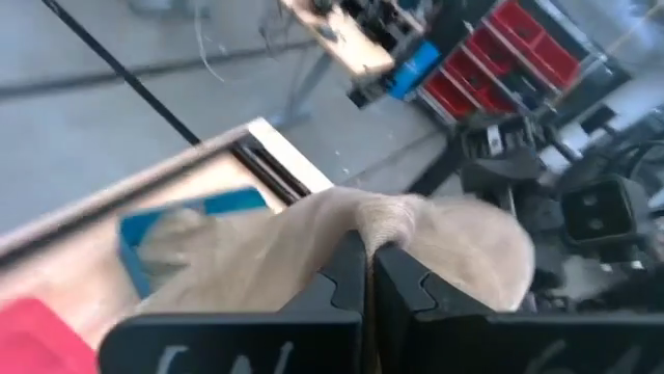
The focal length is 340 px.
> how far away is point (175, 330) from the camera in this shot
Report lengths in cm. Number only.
3.4
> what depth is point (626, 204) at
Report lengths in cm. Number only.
23.9
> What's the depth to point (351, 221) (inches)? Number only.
4.3
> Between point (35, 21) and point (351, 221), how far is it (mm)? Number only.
2550
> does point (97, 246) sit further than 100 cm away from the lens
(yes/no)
No.
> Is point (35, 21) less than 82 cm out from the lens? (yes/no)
No.
